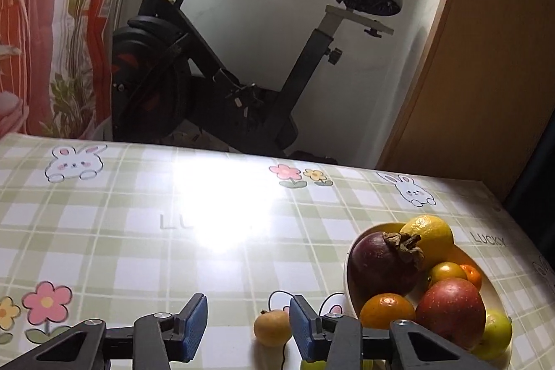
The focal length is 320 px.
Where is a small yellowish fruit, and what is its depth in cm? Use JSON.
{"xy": [272, 327], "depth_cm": 19.9}
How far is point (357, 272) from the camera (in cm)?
23.7
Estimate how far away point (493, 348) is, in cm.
19.4
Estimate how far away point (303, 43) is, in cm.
105.4
